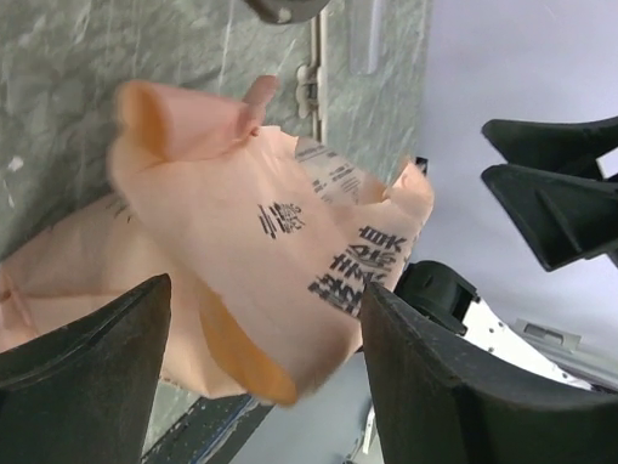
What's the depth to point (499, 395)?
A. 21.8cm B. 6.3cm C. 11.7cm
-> B
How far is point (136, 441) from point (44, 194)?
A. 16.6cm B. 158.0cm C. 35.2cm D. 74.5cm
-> A
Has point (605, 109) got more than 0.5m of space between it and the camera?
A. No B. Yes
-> B
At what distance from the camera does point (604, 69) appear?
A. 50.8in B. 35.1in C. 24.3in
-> C
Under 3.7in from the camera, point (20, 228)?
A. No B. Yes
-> A
